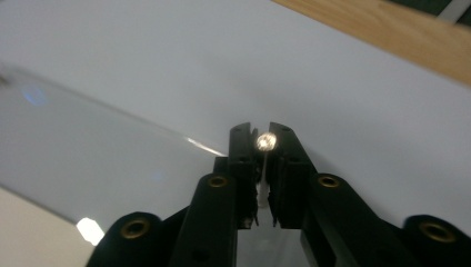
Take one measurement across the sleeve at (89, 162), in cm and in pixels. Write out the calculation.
True span ~ 6.9 cm
Edge pixels: (68, 217), (110, 110)
Apparent span = sqrt((110 - 68)**2 + (217 - 110)**2) = 115 px
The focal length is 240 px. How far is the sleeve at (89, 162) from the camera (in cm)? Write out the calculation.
Depth = focal length * true span / apparent span = 240 * 6.9 / 115 = 14.4 cm
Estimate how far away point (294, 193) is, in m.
0.077
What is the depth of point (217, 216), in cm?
5.8
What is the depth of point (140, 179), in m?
0.138
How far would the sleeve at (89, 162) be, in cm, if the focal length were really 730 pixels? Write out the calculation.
Depth = focal length * true span / apparent span = 730 * 6.9 / 115 = 43.8 cm
